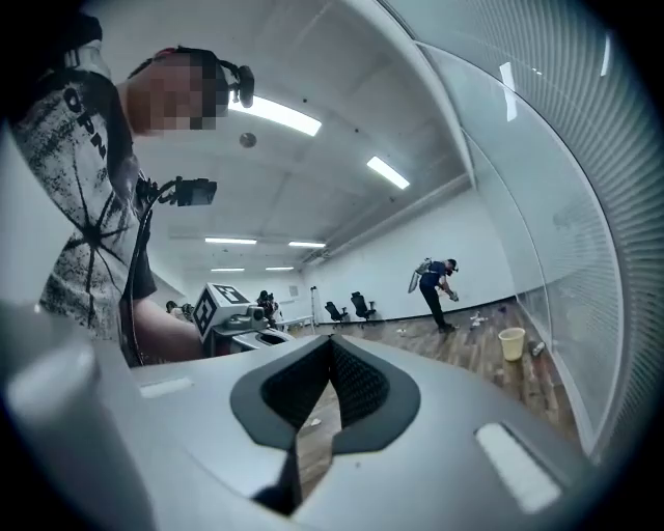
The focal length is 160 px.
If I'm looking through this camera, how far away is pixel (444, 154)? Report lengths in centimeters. The depth is 257.7cm.
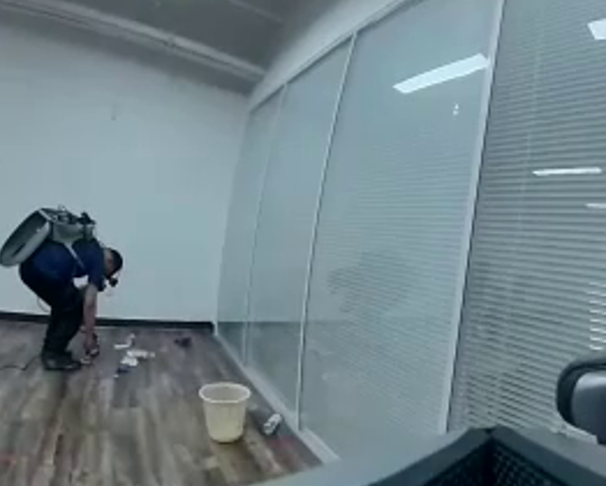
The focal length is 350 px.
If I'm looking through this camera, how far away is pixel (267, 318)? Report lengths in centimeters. The depth is 254.9cm.
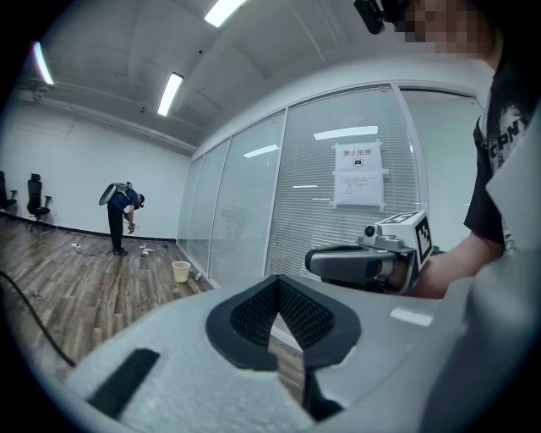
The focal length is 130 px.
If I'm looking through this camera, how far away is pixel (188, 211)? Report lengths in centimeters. The depth is 264.9cm.
